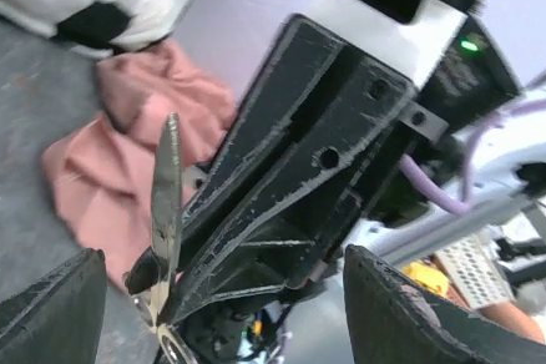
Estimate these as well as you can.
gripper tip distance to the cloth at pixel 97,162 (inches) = 15.7
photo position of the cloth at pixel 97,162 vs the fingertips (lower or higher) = higher
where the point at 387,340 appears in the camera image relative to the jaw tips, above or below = below
